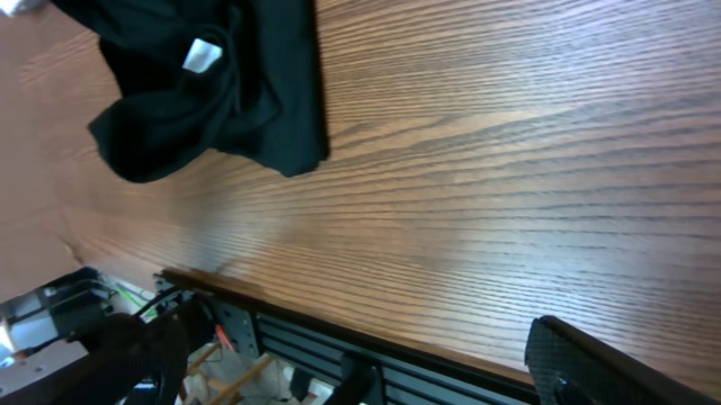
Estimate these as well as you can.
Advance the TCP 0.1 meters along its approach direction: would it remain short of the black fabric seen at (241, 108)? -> Yes.
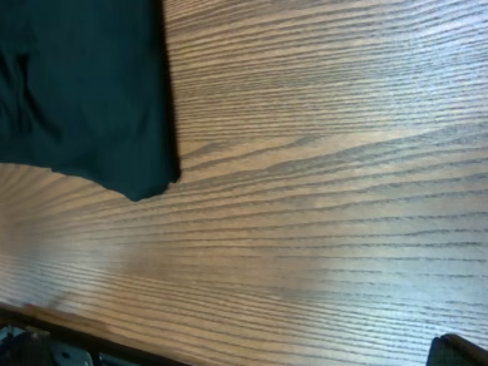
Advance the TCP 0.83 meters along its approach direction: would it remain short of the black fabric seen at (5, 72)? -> No.
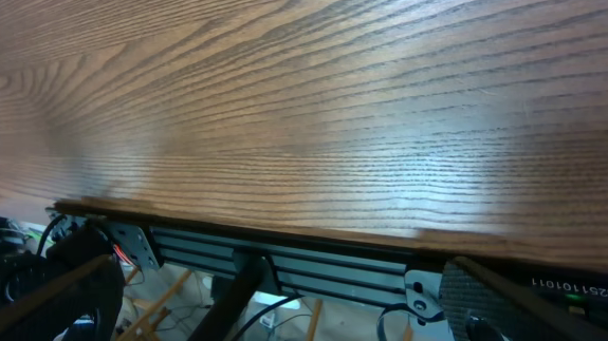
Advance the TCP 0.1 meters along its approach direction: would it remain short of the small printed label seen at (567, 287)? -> No.
